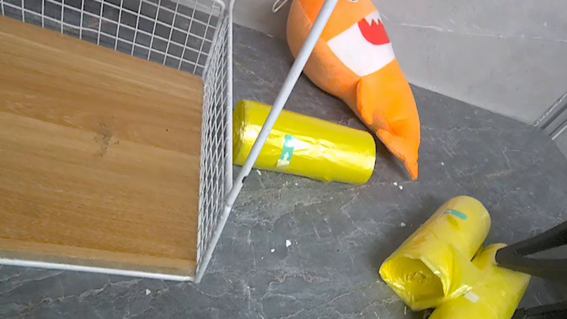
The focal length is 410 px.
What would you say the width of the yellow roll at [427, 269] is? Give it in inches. 2.3 in or so.
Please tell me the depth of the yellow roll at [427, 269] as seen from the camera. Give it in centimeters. Roughly 31.9 cm.
